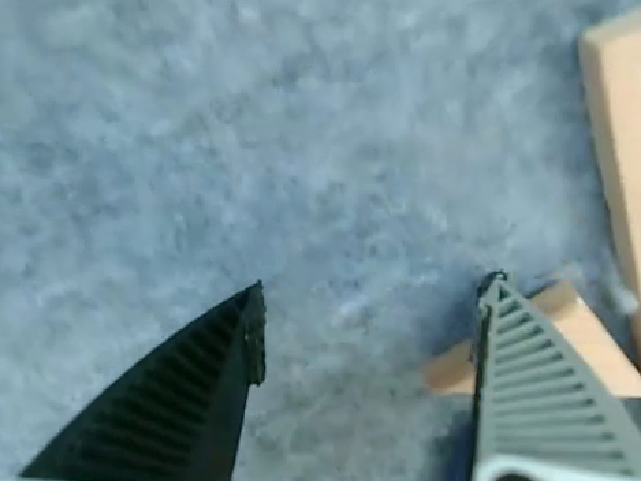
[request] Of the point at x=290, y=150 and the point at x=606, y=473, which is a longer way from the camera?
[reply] point at x=290, y=150
